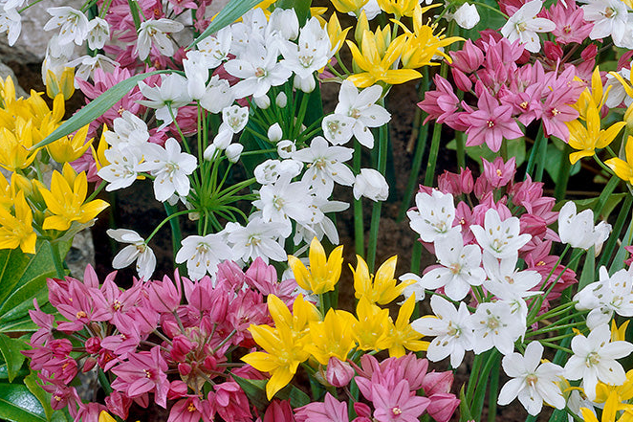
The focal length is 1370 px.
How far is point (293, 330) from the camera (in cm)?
44.8
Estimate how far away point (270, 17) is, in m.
0.51
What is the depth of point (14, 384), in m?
0.58
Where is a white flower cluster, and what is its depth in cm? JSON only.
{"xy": [260, 100], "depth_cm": 49.6}
